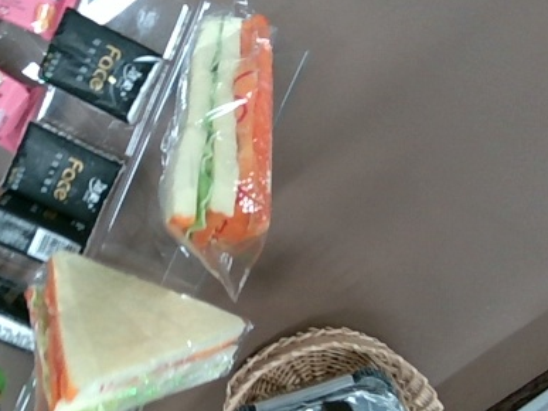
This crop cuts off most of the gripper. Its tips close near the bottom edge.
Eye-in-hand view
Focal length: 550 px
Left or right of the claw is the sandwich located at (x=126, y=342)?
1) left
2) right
1
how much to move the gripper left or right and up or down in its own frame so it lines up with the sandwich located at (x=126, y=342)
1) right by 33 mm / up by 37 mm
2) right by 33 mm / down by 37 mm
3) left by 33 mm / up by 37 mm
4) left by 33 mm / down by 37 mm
4
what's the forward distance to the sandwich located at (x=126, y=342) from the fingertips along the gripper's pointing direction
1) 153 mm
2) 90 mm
1
